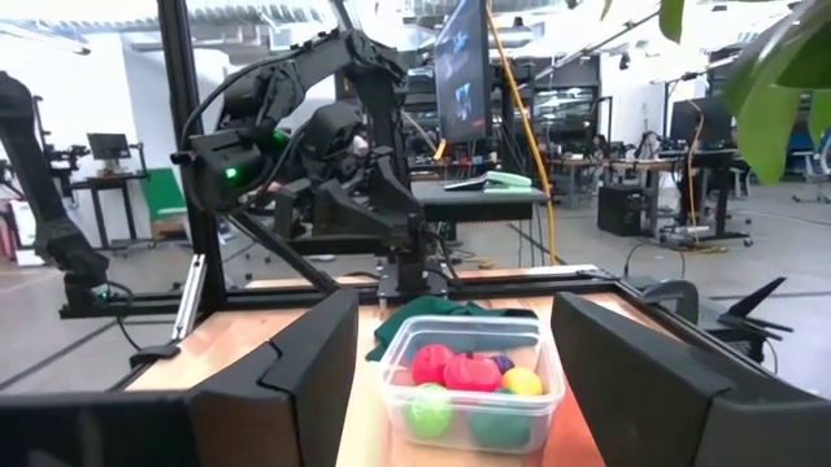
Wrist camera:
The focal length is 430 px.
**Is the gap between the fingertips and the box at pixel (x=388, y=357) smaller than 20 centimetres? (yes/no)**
no

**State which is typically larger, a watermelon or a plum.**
A watermelon.

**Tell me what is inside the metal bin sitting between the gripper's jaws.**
The bin isn't metal but clear plastic, and it holds colourful items that look like toy fruit and vegetables.

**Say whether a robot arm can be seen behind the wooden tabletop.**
Yes, a black one.

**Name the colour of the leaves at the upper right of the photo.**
The leaves are green.

